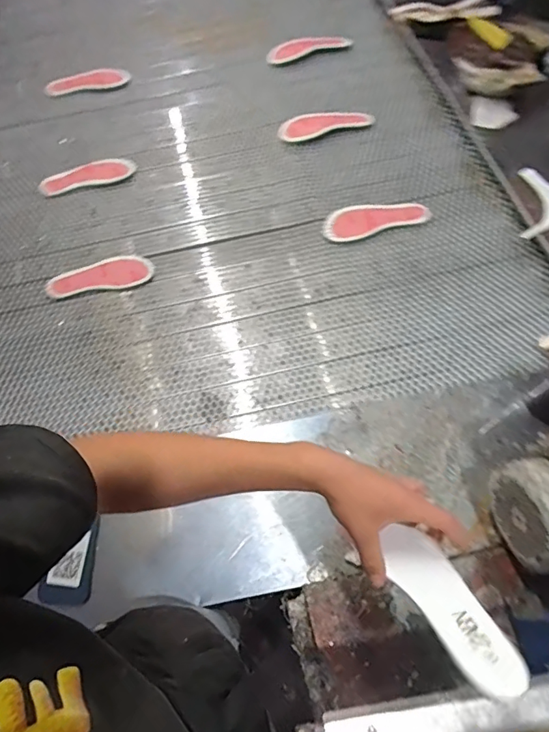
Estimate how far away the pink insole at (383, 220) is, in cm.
99.8
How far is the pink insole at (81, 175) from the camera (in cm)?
109.5
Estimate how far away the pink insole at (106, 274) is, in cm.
98.4
